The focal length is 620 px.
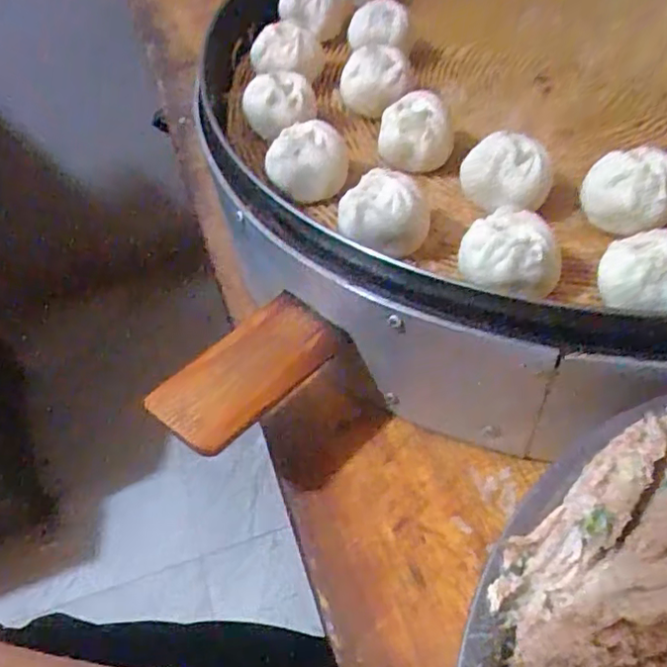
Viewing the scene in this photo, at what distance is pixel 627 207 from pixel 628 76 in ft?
0.444

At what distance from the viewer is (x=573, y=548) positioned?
0.632 ft

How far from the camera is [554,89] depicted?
1.212 feet

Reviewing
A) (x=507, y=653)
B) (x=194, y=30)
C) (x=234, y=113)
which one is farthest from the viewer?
(x=194, y=30)

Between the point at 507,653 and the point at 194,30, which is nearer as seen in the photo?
the point at 507,653

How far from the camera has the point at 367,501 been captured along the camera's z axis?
11.82 inches

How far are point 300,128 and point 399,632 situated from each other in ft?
0.784

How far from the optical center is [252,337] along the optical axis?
0.288 metres

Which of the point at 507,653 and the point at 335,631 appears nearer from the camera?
the point at 507,653

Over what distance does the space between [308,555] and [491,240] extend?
16.3 cm

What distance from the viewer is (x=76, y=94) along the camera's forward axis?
0.735m

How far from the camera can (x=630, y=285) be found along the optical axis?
0.810 ft

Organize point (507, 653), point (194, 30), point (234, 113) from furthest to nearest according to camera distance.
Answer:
1. point (194, 30)
2. point (234, 113)
3. point (507, 653)

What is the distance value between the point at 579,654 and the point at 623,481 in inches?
2.08

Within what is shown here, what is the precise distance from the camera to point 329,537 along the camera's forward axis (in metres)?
0.289

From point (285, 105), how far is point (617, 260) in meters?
0.195

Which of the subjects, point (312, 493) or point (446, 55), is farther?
point (446, 55)

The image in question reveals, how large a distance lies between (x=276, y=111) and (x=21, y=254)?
1.113 ft

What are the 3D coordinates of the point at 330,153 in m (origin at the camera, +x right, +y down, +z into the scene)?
(-0.002, -0.089, 0.307)

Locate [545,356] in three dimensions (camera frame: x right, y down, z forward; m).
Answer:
(0.082, 0.009, 0.239)

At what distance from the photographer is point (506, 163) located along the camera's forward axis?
0.957 feet

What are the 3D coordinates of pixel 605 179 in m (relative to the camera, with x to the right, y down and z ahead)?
(0.125, -0.071, 0.287)

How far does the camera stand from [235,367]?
279 mm
